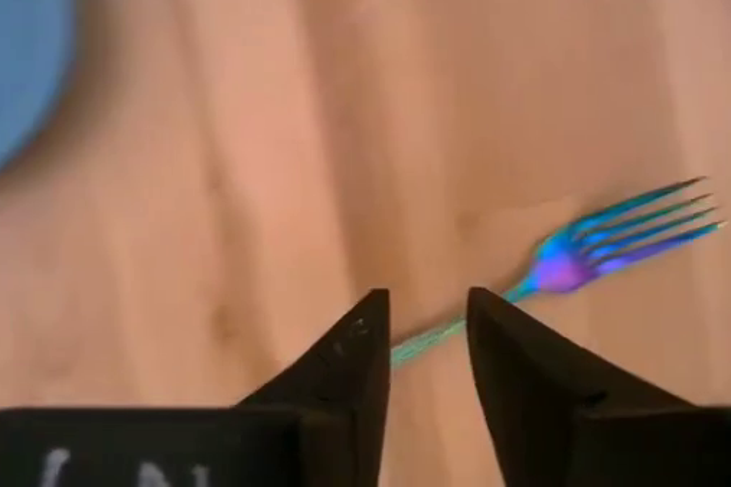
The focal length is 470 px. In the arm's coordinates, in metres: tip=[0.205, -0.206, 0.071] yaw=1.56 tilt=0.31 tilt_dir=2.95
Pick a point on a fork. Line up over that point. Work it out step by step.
Fork: pixel (591, 248)
Where the gripper would land: (397, 271)
Error right in the picture ≈ 0.078 m
Error up in the picture ≈ 0.009 m
Picture right, in the arm's axes = (cos(yaw), sin(yaw)) = (cos(1.56), sin(1.56)) = (0.011, 1.000)
Picture up, in the arm's axes = (-sin(yaw), cos(yaw)) = (-1.000, 0.011)
Move = error right × picture right + error up × picture up = 0.078 × (0.011, 1.000) + 0.009 × (-1.000, 0.011) = (-0.008, 0.078) m
Target = tip + move = (0.205, -0.206) + (-0.008, 0.078) = (0.197, -0.128) m
Distance to move = √((-0.008)² + 0.078²) = 0.078 m
Already lined up (within 0.02 m)? 0.078 ≥ 0.02, so no
